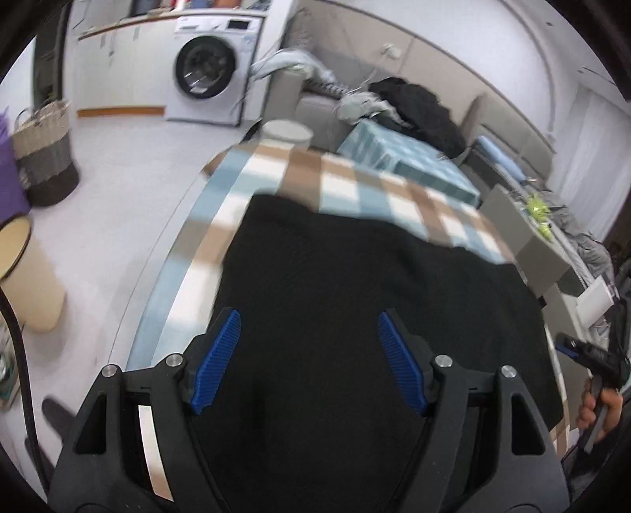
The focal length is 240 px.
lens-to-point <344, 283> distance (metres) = 0.246
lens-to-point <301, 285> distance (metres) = 0.229
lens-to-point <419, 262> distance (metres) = 0.302
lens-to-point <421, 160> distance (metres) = 1.153
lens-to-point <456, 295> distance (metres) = 0.276
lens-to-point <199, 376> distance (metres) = 0.065
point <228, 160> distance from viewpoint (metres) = 0.421
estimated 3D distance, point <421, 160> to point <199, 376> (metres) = 1.364
